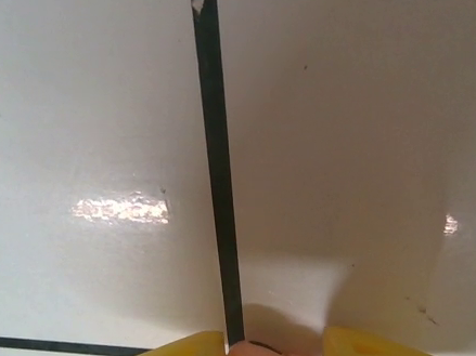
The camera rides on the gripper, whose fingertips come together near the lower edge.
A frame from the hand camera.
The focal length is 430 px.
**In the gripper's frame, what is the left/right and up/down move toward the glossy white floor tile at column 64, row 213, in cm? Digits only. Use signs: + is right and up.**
[-4.2, 3.0]

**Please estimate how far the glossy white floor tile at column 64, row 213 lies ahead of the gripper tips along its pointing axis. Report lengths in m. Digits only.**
0.007

